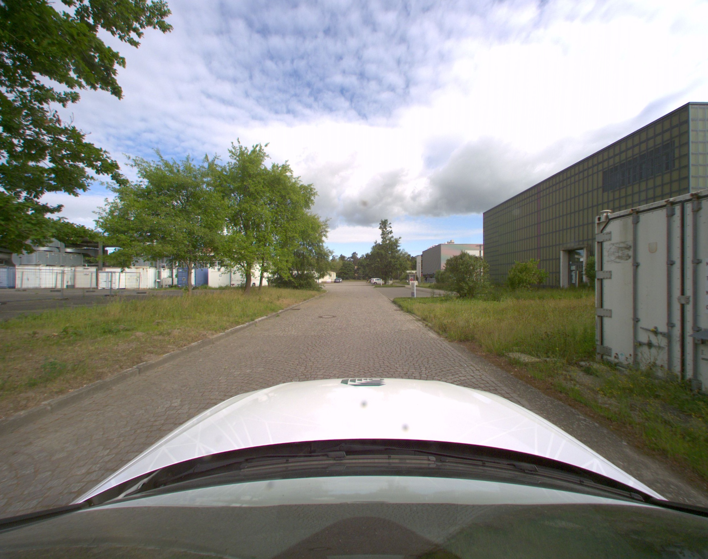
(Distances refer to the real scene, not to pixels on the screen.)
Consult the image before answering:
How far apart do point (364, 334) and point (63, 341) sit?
21.0 ft

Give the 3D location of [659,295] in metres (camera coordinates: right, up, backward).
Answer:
(4.17, -0.24, -3.67)

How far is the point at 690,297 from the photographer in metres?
3.32

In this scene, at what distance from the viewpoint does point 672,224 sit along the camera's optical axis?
11.6 feet

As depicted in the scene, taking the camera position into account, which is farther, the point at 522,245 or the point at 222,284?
the point at 222,284

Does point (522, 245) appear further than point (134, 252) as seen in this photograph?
Yes

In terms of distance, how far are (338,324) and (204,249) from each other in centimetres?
1046

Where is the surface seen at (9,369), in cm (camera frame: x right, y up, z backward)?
(-517, -134, -392)

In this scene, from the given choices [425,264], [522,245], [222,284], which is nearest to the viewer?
[522,245]

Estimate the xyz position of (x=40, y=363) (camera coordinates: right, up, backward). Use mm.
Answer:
(-5109, -1359, -4254)

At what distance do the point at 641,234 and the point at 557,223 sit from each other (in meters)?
23.3

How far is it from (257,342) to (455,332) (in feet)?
16.7

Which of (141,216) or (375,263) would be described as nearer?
(141,216)

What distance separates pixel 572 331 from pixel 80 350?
8.95 meters

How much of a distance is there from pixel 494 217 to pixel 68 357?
37.8 metres

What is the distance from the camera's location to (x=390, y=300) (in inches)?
781

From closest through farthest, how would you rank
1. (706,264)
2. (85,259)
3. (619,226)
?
(706,264) < (619,226) < (85,259)

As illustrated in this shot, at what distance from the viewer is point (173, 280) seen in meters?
38.6

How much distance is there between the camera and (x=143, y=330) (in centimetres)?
657

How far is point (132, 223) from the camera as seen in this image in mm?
12031

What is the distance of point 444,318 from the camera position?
8.18 m

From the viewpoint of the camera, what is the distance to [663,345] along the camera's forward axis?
3.60 metres

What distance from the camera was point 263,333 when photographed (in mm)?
7975
